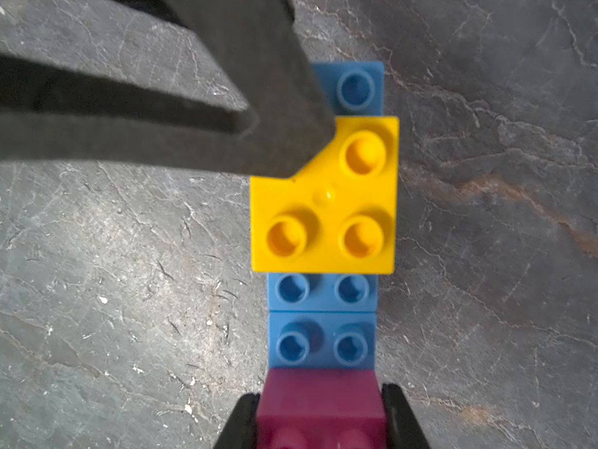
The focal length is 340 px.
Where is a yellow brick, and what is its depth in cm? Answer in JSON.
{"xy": [328, 206], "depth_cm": 7.6}
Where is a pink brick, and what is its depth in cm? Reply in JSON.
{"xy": [321, 422], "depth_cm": 8.4}
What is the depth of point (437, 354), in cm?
17.9
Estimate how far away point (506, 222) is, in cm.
16.9
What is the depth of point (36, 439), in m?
0.193
